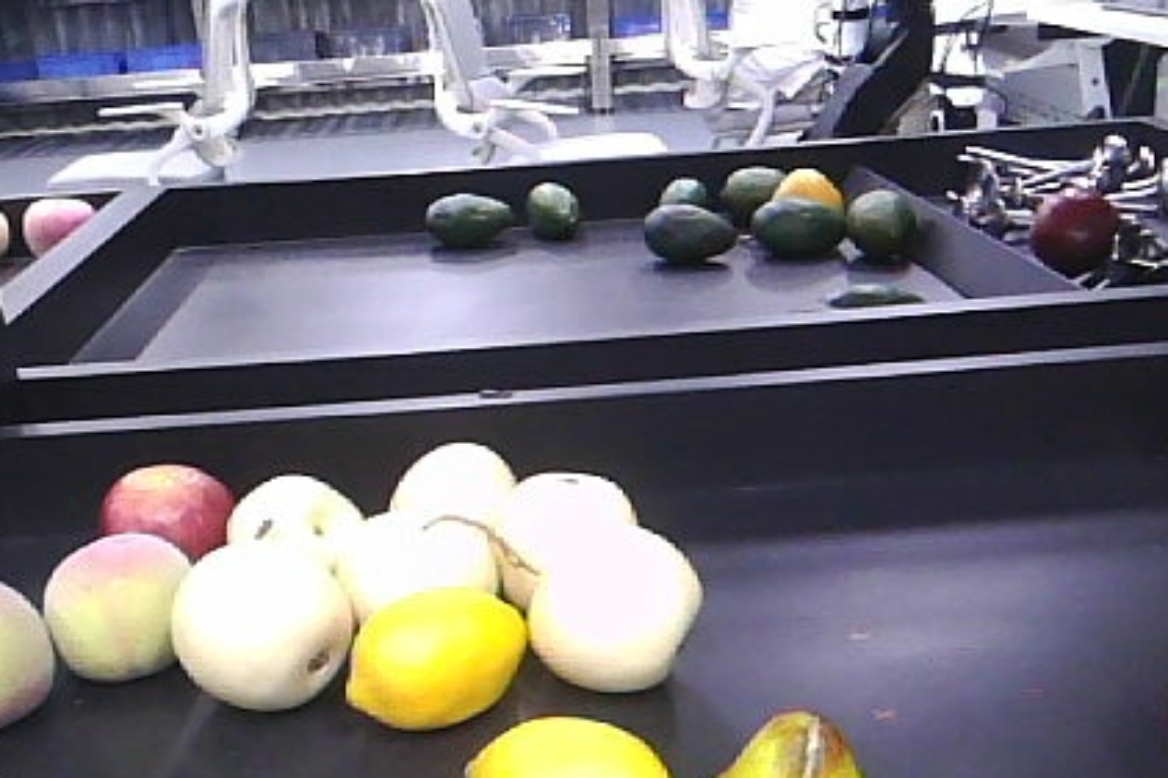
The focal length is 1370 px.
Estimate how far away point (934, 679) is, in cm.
67.1
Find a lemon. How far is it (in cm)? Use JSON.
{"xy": [435, 654], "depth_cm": 63.3}
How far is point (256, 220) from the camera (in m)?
1.651
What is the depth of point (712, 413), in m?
0.880
